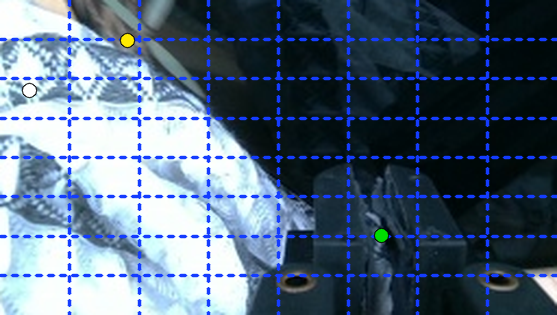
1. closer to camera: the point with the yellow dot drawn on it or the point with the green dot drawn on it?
the point with the green dot drawn on it
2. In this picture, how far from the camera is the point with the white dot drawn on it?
11.6 centimetres
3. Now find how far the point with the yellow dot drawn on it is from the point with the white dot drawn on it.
3.1 centimetres
